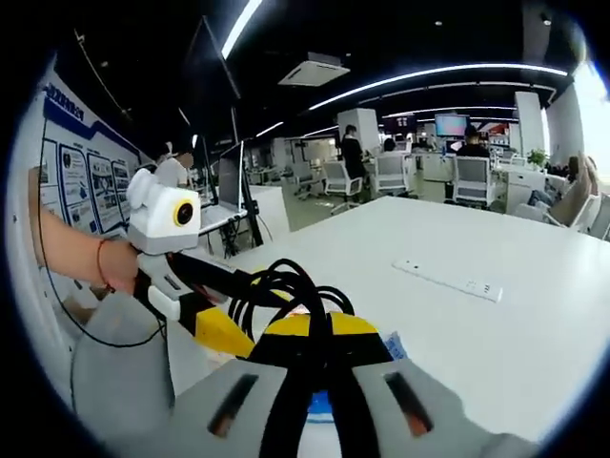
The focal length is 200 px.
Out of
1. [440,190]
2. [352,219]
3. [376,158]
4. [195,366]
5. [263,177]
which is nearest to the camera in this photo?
[195,366]

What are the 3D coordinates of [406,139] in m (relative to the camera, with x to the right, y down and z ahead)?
(1.731, -1.567, 3.326)

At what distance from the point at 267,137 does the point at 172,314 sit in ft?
19.403

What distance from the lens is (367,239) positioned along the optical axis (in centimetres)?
65.6

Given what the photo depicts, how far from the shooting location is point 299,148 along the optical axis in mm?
5238

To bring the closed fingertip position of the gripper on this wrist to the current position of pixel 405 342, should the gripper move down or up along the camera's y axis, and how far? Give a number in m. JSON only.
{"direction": "down", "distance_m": 0.143}

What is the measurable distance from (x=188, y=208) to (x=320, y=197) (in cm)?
460.2

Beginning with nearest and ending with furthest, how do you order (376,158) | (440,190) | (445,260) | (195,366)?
(195,366)
(445,260)
(376,158)
(440,190)

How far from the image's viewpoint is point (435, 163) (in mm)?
4458

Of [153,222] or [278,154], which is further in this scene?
[278,154]

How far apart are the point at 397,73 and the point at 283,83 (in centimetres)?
235.6

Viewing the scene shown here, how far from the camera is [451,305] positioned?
1.006 feet

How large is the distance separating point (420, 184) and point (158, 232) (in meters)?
5.409

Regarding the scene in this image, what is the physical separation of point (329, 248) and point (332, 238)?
0.080 meters

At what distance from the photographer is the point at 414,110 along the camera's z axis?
15.024 feet

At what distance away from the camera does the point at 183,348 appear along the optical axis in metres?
0.286

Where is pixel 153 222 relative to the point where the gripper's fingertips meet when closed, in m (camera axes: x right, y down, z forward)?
(-0.154, -0.055, 0.008)

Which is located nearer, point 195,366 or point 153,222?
point 153,222

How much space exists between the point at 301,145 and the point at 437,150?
371.0cm

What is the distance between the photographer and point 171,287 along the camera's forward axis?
115 mm

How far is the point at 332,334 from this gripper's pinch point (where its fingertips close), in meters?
0.050

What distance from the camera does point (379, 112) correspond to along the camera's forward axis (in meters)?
5.368

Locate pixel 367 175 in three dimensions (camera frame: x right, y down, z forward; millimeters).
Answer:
(910, -826, 3386)

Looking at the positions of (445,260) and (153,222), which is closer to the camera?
(153,222)

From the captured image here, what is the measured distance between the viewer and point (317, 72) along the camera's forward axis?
2743 mm

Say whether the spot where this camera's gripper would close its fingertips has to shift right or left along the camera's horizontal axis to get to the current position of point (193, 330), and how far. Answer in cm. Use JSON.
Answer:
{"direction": "left", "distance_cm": 9.0}

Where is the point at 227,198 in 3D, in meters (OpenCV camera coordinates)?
(-0.357, -0.094, 0.758)
